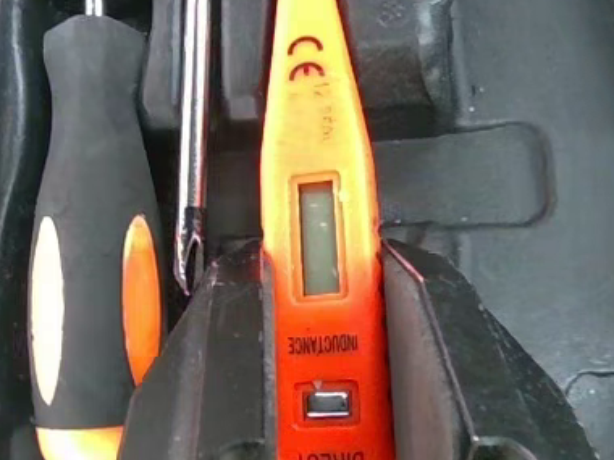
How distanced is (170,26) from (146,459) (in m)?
0.081

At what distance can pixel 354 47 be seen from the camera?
0.104 meters

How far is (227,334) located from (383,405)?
0.027m

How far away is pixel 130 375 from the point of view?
10.4 cm

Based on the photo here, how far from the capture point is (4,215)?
0.111m

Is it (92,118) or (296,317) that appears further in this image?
(92,118)

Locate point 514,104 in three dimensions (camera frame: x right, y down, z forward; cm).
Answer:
(3.7, -2.3, 11.7)

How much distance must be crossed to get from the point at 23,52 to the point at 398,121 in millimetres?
71

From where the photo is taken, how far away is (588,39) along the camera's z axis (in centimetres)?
11.7

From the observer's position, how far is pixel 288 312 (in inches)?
3.57

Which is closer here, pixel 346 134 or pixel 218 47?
pixel 346 134

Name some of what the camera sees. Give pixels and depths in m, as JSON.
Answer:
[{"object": "small all-orange screwdriver", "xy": [312, 163], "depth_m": 0.095}]

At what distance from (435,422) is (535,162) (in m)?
0.064

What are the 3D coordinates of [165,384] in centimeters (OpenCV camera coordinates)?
(-1.5, 1.7, 6.8)

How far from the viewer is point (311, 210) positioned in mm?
94

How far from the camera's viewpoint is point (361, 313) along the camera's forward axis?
0.090 metres

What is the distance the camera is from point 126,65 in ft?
0.373
